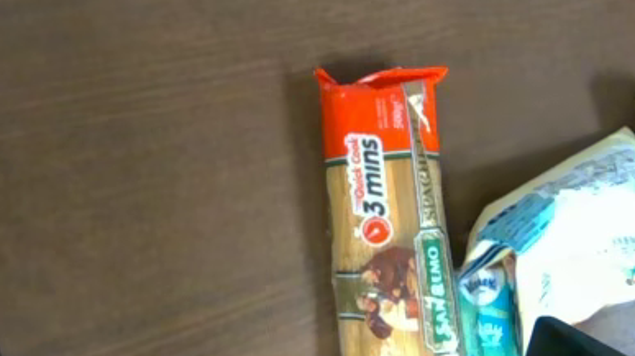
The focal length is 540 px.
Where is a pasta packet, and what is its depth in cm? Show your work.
Pixel: (391, 258)
Opposite edges: (334, 268), (450, 257)
Apparent size = sqrt((450 - 334)**2 + (268 - 257)**2) = 117 px
Real size ~ 7.9 cm
Depth = focal length * real size / apparent size = 540 * 7.9 / 117 = 36.5 cm
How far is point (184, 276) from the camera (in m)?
0.365
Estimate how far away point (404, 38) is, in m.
0.424
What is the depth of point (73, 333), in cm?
34.7
